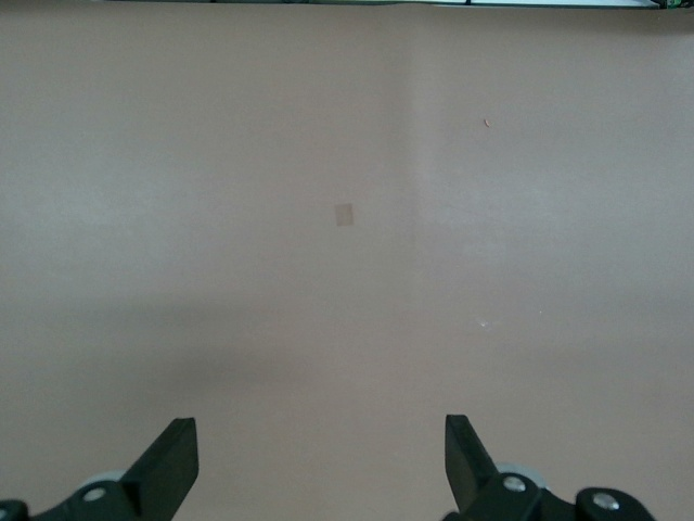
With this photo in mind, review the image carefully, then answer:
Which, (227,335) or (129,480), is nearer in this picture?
(129,480)

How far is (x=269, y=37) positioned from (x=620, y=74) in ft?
1.583

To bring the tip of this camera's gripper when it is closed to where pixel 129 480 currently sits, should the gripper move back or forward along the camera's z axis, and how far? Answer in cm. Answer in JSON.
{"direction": "back", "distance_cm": 4.9}

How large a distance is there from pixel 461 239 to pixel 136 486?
0.522 metres

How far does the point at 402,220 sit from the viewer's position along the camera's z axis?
1.895ft

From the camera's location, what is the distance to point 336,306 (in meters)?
0.582

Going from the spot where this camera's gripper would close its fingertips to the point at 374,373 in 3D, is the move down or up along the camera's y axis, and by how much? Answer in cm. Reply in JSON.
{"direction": "down", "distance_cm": 9.0}

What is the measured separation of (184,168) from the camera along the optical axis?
569mm

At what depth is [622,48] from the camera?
57.0cm

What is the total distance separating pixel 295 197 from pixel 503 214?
0.288m

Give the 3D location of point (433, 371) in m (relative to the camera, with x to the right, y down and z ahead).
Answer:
(0.116, 0.149, 0.589)

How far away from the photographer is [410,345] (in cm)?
58.6

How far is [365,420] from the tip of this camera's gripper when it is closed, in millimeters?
455

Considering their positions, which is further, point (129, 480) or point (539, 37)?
point (539, 37)

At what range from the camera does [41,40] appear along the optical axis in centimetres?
55.6

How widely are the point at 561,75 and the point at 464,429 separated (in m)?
0.593

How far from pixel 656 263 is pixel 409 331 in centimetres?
36.2

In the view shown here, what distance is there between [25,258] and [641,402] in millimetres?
886

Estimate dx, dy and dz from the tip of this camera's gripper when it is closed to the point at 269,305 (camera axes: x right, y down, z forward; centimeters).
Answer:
(-10.1, -0.7, 41.6)

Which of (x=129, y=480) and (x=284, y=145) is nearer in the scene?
(x=129, y=480)

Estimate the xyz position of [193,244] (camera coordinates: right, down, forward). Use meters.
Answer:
(-0.215, -0.028, 0.574)

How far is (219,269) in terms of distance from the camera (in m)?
0.577

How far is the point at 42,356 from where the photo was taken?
0.578 metres

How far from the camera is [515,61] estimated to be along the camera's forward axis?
569 mm

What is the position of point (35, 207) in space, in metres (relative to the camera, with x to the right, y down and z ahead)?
(-0.429, -0.078, 0.567)
